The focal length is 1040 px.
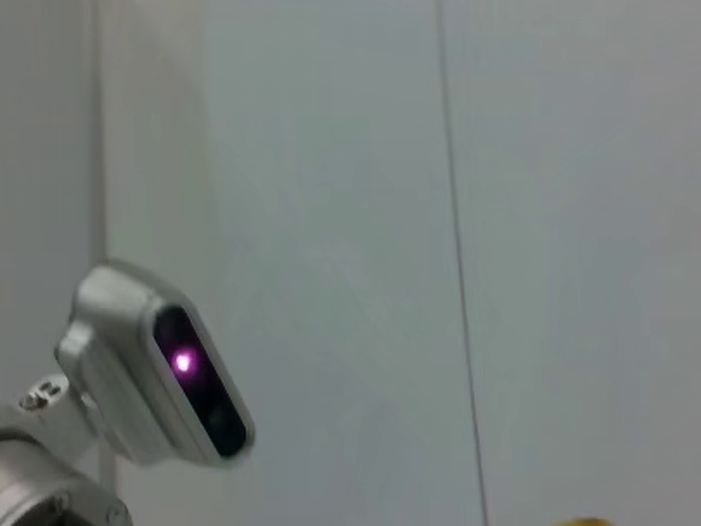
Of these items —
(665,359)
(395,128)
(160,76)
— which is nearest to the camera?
(665,359)

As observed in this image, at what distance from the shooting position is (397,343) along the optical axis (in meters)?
0.70

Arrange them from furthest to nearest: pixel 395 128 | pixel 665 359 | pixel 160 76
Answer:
pixel 160 76 → pixel 395 128 → pixel 665 359

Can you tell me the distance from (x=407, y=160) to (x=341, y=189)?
0.287ft

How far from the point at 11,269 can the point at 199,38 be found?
1.458 feet

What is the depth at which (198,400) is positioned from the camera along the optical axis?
37.0cm

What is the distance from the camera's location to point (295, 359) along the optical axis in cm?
82.2

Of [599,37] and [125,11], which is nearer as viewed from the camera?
[599,37]

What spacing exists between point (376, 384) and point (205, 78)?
1.376ft

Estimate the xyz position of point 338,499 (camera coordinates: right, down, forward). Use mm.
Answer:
(-9, 173, 758)

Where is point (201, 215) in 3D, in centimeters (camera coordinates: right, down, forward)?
(-14.3, -4.6, 100.3)

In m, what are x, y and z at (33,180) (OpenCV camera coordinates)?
(-0.400, -0.104, 1.328)

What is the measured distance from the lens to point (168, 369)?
361 millimetres

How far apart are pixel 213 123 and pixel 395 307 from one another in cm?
36.2

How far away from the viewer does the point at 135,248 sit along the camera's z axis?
117.7 cm

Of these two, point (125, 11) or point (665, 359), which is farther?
point (125, 11)

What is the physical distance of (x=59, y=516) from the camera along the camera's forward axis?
304mm

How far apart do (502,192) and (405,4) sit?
17.0 centimetres

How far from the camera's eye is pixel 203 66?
101.2cm

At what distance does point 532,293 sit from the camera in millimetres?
582

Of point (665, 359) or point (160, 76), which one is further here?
point (160, 76)

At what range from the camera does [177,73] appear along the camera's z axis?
1.07 meters

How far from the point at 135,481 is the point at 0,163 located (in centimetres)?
44.8
